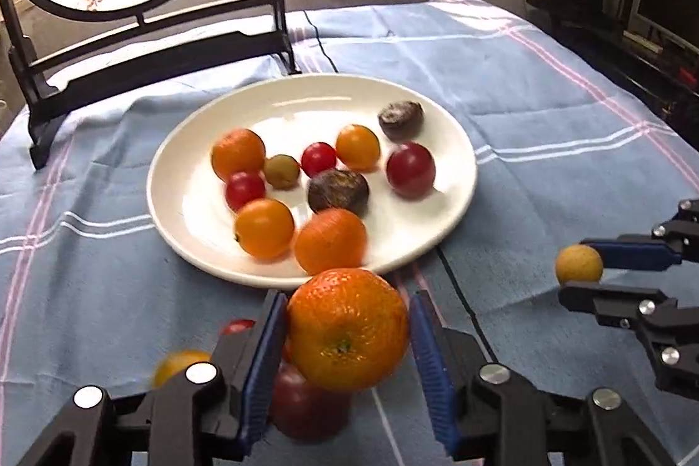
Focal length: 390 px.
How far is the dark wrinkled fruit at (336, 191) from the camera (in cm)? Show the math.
Actual span ≈ 4.2 cm
Endpoints: (307, 189), (368, 194)
Span in pixels = √((368 - 307)² + (194 - 189)²) = 61 px
Depth = focal length · actual span / span in pixels = 390 · 4.2 / 61 = 26.9 cm
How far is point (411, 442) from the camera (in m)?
0.168
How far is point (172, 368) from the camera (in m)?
0.166
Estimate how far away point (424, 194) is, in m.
0.289
